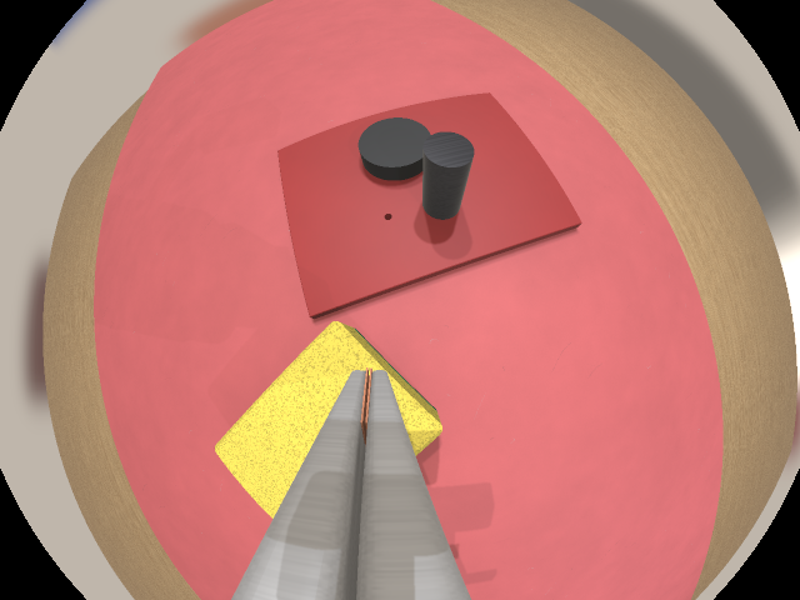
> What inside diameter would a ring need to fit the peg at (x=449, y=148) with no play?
2.4 cm
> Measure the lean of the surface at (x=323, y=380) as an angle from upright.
90°
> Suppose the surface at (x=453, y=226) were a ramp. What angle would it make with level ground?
0°
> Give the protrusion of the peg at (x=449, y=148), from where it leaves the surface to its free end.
5.2 cm
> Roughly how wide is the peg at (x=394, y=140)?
5.0 cm
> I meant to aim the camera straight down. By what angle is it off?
12°
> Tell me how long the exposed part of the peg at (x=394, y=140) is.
1.5 cm
